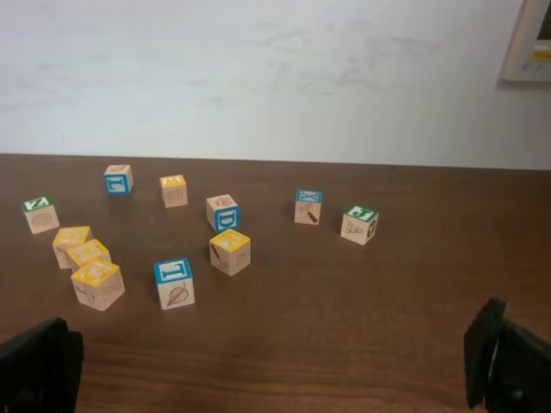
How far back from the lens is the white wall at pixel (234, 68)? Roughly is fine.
Roughly 556 mm from the viewpoint.

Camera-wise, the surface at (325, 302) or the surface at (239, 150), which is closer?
The surface at (325, 302), it seems.

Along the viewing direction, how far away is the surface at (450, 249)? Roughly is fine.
Estimated at 429 mm.

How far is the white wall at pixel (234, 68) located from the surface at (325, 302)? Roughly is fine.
Approximately 378 mm.

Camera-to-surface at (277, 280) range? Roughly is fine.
Roughly 369 mm from the viewpoint.

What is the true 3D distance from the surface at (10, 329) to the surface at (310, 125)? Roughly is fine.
473 mm or so.

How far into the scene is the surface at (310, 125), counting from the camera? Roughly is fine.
The surface at (310, 125) sits about 602 mm away.

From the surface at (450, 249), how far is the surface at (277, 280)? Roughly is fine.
Just about 205 mm.

